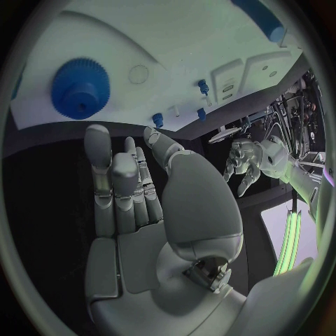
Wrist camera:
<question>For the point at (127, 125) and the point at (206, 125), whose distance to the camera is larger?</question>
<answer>The point at (206, 125) sits farther back.</answer>
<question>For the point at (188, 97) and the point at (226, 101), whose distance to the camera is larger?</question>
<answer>The point at (226, 101) sits farther back.</answer>
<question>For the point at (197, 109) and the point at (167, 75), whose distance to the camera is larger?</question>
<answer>The point at (197, 109) sits farther back.</answer>
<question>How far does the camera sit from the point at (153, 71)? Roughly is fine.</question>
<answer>Roughly 9 cm from the viewpoint.</answer>
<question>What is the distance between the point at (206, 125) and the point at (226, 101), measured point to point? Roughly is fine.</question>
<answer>About 23 cm, straight-line.</answer>
